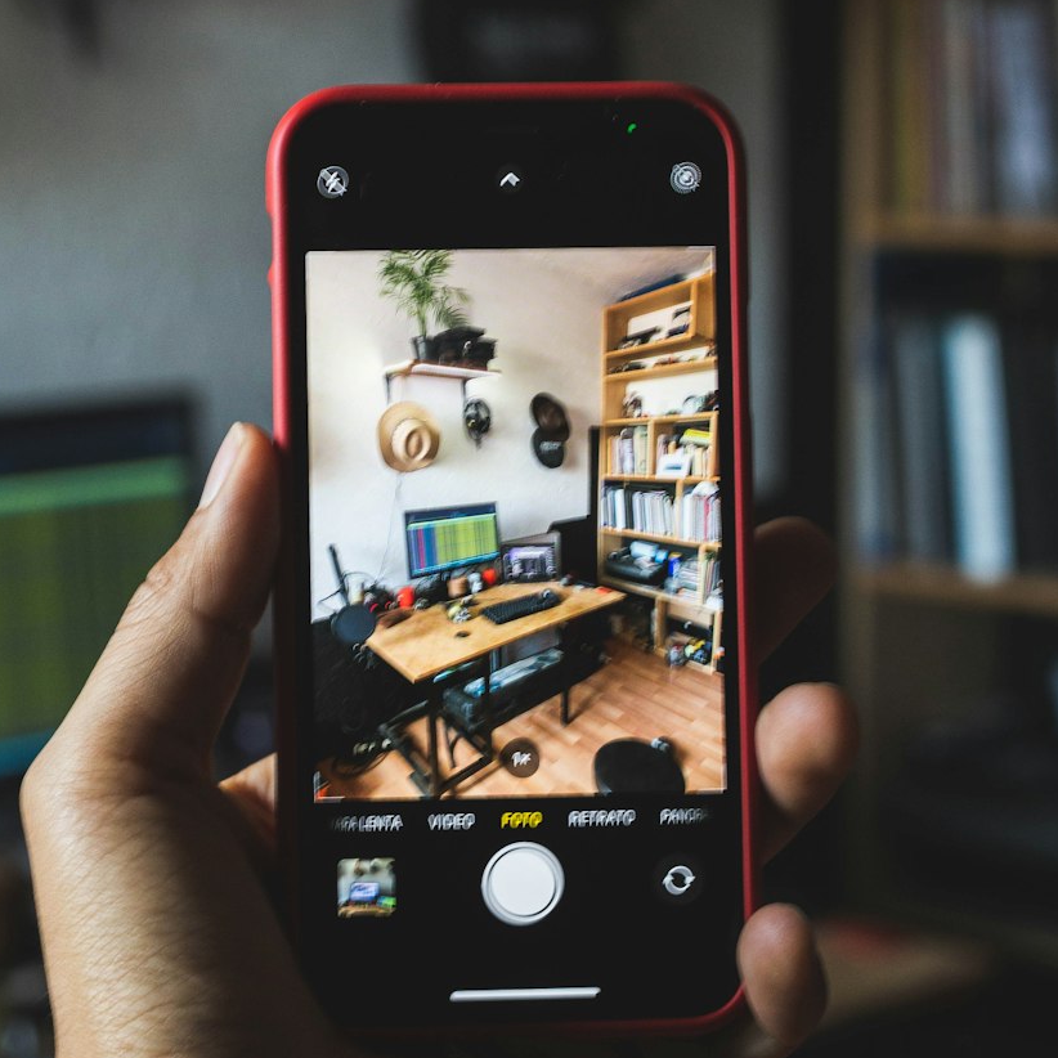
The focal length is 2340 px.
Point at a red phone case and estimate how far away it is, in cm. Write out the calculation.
Position in the image: (297, 530)
Edge pixels: (483, 90), (552, 1032)
Apparent size = √((552 − 483)² + (1032 − 90)²) = 945 px
Physical size ≈ 15.0 cm
Distance from the camera = focal length × physical size / apparent size = 2340 × 15.0 / 945 = 37.1 cm
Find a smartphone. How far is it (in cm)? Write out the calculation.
Position in the image: (515, 555)
Edge pixels: (500, 92), (523, 1026)
Apparent size = √((523 − 500)² + (1026 − 92)²) = 934 px
Physical size ≈ 14.7 cm
Distance from the camera = focal length × physical size / apparent size = 2340 × 14.7 / 934 = 36.8 cm
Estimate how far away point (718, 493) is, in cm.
36.8
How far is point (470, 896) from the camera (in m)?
0.37
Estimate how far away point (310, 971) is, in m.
0.37
